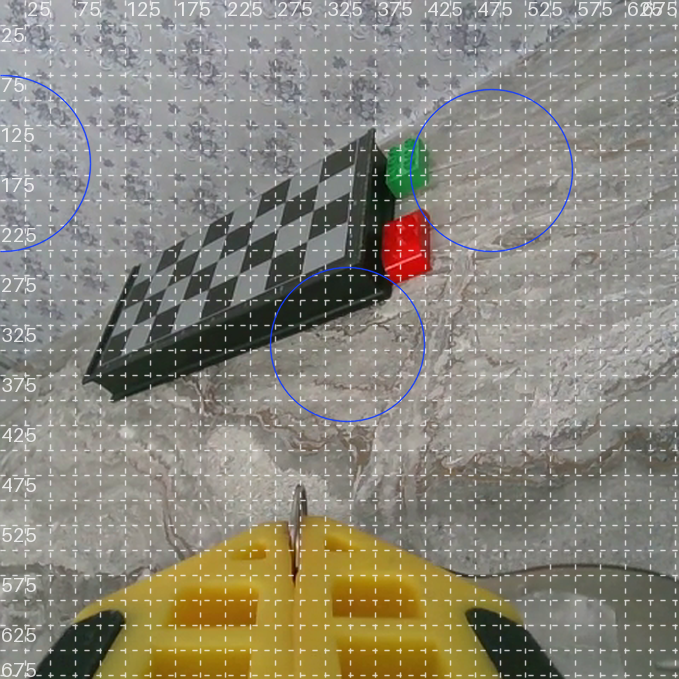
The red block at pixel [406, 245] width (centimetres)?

3.6cm

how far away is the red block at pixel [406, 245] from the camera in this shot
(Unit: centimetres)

41.4cm

